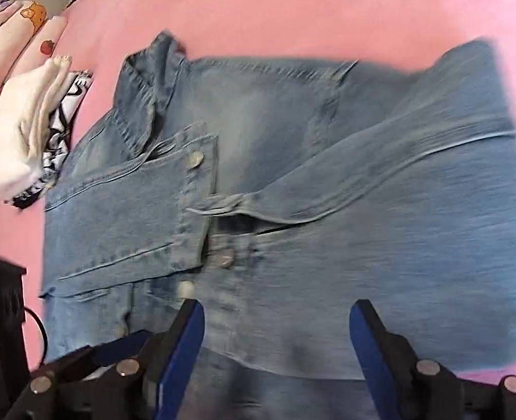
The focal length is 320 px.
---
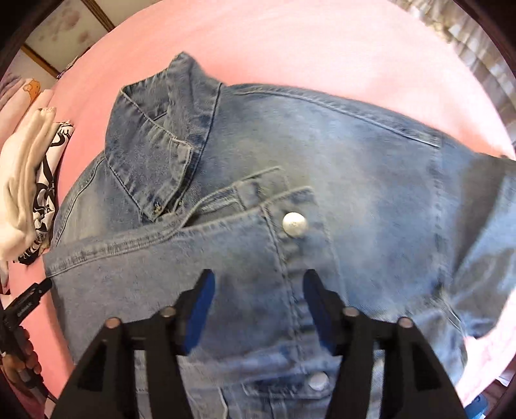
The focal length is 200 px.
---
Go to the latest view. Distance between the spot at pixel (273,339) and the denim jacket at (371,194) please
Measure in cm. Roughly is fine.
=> about 13 cm
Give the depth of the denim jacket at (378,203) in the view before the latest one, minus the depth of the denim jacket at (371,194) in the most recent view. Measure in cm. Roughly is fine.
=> 7 cm
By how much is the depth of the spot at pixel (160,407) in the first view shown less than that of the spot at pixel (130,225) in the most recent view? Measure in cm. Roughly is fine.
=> 9 cm
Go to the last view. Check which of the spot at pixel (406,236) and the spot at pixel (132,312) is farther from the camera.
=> the spot at pixel (132,312)
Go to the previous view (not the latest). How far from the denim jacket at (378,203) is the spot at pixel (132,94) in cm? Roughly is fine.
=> about 38 cm
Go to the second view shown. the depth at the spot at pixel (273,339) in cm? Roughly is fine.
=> about 13 cm
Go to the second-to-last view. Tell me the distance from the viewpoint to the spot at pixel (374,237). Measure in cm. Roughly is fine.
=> about 20 cm
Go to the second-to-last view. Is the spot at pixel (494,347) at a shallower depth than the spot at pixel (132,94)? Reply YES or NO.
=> YES
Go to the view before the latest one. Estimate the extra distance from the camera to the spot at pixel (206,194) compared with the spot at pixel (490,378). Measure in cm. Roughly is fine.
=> about 16 cm
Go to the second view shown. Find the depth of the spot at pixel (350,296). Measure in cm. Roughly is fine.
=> about 13 cm
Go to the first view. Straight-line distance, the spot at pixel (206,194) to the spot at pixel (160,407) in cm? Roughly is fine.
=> about 25 cm
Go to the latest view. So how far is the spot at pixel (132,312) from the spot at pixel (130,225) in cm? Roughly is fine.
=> about 9 cm
